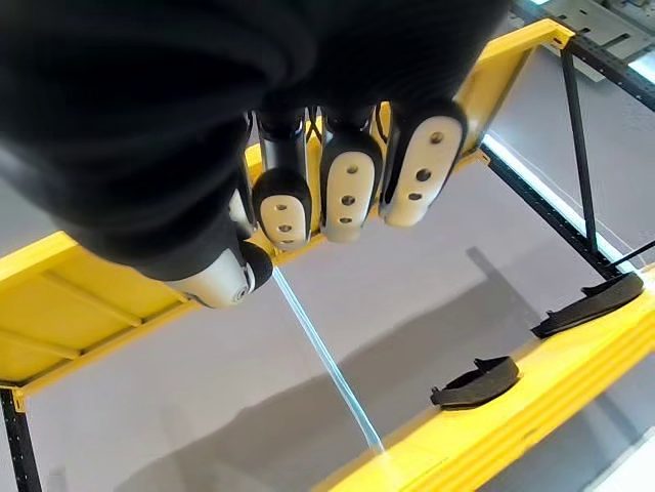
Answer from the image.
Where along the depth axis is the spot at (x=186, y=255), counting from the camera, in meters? 0.085m.
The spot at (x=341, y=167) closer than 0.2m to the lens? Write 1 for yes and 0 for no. 1
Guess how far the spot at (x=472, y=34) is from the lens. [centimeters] 9.4cm.
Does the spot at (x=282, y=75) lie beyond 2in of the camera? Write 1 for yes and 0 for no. 1
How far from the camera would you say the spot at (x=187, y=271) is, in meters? 0.124m.
